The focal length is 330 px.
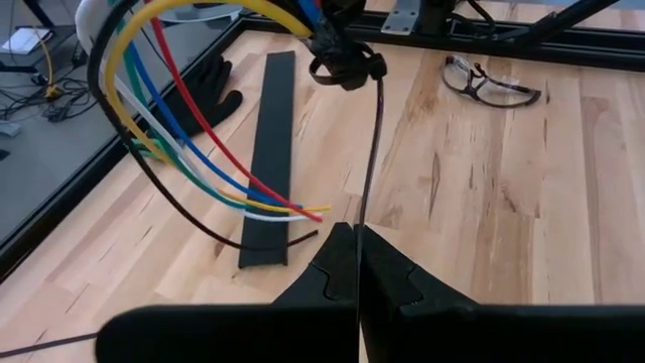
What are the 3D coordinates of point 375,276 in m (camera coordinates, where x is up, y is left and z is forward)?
(-0.020, -0.011, 0.073)

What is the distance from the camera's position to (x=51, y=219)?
1.317 ft

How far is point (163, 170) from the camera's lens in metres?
0.441

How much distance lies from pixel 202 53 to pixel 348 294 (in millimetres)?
619

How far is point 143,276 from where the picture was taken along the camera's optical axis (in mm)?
348

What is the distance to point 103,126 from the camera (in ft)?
6.240

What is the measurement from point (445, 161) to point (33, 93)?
110.97 inches

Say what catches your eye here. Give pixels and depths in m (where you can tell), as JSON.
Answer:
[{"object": "black flat strip", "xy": [268, 151], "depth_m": 0.436}, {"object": "thin black zip tie strap", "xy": [374, 151]}]

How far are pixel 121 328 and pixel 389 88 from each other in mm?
502

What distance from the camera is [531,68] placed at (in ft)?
1.593

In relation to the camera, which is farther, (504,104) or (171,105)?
(171,105)

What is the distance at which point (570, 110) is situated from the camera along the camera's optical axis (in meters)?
0.426

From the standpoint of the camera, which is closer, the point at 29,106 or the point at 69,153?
the point at 69,153

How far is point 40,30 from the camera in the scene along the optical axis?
7.757ft

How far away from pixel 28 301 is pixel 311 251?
0.307 meters

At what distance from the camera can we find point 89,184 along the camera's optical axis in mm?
434

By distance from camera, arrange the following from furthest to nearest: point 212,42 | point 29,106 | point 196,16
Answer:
1. point 29,106
2. point 196,16
3. point 212,42

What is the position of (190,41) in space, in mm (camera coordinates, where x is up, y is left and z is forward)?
(1010, 948, 2295)
